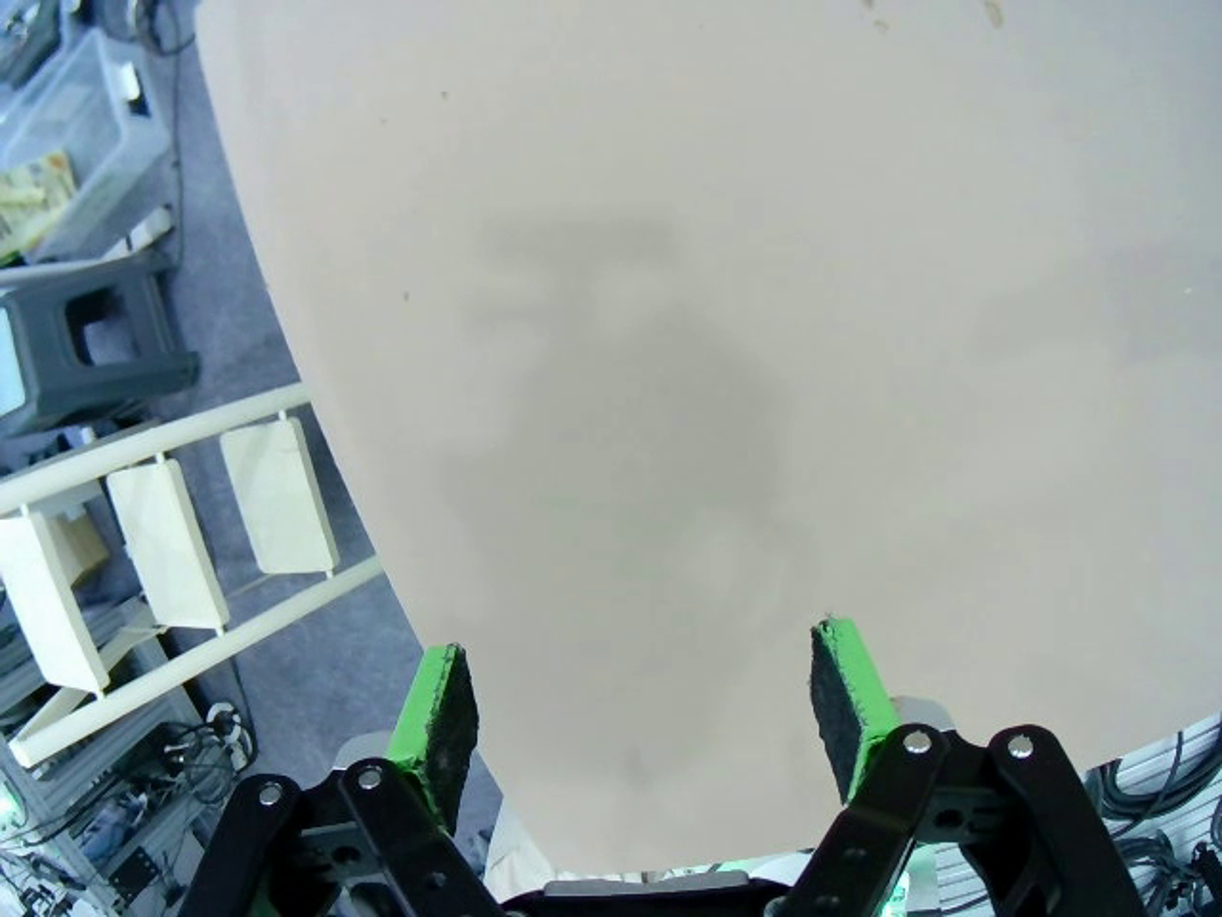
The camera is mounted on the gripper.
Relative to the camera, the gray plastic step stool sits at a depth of 101.4cm.
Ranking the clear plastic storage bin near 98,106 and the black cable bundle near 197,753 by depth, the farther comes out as the black cable bundle.
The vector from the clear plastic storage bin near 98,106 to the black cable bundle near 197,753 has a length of 169.8cm.
